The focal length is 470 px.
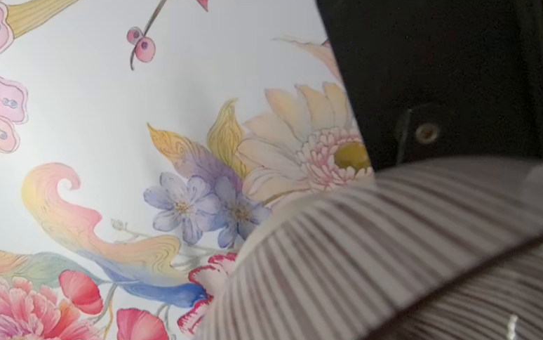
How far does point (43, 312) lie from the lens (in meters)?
0.328

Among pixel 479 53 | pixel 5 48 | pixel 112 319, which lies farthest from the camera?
pixel 112 319

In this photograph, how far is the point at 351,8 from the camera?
0.138 m

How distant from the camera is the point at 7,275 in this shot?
12.34 inches

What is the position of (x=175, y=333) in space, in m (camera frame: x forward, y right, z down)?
(0.340, -0.072, 0.112)

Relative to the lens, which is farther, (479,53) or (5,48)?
(5,48)

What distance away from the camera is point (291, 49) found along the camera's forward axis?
0.266m

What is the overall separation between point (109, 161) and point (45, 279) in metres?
0.104

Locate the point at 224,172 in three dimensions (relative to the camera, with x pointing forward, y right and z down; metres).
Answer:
(0.293, -0.031, 0.001)

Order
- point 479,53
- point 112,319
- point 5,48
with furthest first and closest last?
point 112,319
point 5,48
point 479,53

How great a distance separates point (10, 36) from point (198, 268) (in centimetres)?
18.4

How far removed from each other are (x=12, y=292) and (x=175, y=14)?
0.225m

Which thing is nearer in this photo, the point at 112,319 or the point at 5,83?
the point at 5,83

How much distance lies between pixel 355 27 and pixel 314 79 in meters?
0.133

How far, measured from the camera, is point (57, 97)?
0.268m

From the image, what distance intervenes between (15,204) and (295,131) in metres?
0.191

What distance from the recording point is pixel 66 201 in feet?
0.969

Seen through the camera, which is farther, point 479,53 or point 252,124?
point 252,124

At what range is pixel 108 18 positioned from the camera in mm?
254

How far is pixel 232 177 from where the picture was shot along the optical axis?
29.5 centimetres

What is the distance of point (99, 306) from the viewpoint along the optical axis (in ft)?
1.078

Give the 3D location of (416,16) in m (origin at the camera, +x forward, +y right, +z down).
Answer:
(0.139, 0.038, -0.039)

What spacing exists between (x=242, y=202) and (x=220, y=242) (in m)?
0.032
